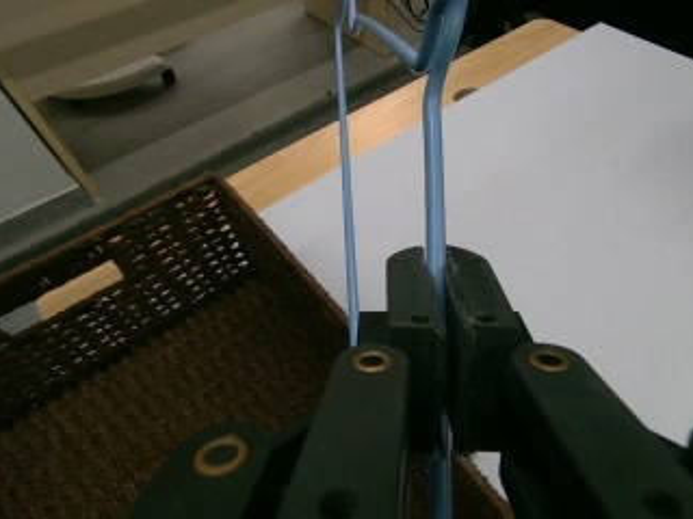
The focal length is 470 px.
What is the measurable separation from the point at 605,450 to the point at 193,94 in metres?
1.865

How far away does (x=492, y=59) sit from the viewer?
63.7 centimetres

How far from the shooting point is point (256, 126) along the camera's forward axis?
1.561m

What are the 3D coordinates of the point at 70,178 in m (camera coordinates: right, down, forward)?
(-0.761, -0.225, 1.364)

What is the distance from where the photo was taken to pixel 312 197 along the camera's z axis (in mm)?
494

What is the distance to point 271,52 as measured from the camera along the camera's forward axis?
1.838 meters

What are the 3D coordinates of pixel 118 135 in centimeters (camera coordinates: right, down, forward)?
(-75.1, -41.3, 161.8)

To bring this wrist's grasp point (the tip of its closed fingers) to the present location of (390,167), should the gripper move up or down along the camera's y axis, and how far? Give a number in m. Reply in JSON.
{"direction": "up", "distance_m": 0.108}

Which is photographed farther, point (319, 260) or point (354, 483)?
point (319, 260)

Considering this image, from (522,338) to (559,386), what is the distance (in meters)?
0.014

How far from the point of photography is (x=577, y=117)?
20.57 inches

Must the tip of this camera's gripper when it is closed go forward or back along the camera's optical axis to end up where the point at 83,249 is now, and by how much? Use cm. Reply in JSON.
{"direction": "forward", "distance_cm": 21.9}

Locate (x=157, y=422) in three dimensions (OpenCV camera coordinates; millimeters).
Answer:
(-140, 122, 361)

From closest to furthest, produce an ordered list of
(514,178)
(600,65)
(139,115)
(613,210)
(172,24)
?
(613,210)
(514,178)
(600,65)
(172,24)
(139,115)

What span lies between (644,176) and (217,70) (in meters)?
1.673

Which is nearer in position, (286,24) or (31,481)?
(31,481)

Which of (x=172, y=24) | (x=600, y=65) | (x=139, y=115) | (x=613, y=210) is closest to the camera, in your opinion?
(x=613, y=210)

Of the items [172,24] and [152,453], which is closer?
[152,453]

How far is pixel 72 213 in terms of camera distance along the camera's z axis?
4.619 ft

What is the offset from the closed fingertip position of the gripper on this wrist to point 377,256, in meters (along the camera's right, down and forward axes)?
(0.011, -0.011, 0.325)

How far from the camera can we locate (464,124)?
21.22 inches

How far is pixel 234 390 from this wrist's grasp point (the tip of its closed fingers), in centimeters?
29.0

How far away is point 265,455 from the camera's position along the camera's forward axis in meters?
0.059

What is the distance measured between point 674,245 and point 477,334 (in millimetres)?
426

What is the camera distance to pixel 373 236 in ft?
1.485

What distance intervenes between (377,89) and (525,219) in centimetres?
130.0

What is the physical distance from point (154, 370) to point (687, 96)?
2.099 feet
